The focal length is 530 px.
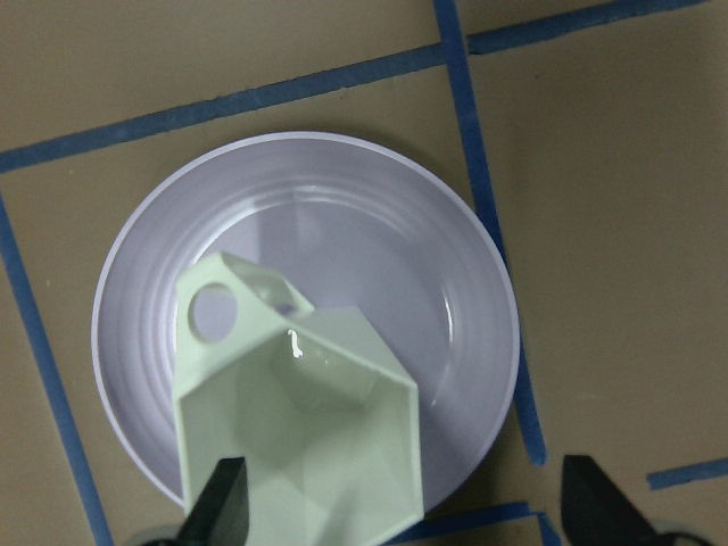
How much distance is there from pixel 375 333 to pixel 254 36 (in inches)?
6.08

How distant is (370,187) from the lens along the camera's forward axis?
0.817 feet

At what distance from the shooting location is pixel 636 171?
256 mm

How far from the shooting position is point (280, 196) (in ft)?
0.83

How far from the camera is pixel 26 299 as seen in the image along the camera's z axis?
26.9 cm

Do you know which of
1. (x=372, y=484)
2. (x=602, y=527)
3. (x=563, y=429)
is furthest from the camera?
(x=563, y=429)

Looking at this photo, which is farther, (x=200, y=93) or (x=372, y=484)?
(x=200, y=93)

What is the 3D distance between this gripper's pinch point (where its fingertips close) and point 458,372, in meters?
0.11

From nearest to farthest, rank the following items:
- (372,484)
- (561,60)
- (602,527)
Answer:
(602,527)
(372,484)
(561,60)

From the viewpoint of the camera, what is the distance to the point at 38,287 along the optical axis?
0.27 m

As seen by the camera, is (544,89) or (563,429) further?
(563,429)

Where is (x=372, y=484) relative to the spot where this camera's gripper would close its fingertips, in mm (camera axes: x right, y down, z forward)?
(-11, 22, 38)

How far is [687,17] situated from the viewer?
0.24 meters

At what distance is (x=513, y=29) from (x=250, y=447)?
0.22m

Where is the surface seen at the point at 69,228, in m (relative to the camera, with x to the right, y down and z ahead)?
(-0.150, -0.022, 0.263)

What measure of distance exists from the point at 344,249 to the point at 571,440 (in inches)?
6.13

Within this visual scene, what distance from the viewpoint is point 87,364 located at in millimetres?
274

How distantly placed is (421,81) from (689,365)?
0.649 ft

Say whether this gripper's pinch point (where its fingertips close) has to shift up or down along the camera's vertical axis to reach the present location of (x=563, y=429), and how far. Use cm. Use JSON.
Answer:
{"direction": "down", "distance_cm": 2.4}

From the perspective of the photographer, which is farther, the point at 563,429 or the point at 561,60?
the point at 563,429

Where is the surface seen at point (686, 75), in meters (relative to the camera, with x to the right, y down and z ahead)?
(0.151, -0.094, 0.249)

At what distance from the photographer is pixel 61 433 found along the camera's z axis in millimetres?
279

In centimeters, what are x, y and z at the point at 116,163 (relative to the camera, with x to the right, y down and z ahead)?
(-12.4, -5.4, 25.8)

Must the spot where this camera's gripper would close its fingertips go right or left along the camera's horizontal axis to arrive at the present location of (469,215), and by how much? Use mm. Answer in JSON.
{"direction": "right", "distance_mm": 33}

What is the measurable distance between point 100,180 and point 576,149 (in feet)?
0.77

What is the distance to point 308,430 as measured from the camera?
0.25m

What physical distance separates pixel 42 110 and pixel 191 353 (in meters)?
0.17
